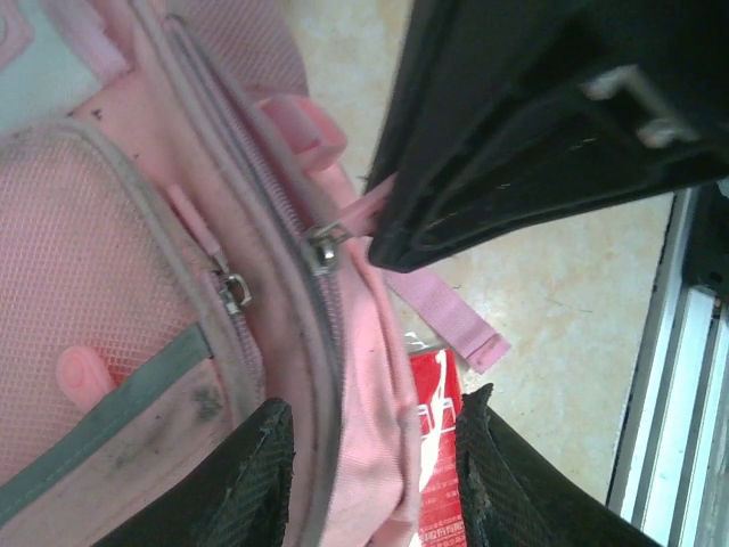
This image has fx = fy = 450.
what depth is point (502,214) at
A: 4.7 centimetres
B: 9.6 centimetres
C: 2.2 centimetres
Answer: B
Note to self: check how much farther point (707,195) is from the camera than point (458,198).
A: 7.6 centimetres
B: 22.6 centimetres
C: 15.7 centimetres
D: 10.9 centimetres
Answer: B
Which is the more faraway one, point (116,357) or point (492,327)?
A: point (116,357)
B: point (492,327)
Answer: B
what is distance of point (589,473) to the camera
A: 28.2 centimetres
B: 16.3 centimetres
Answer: A
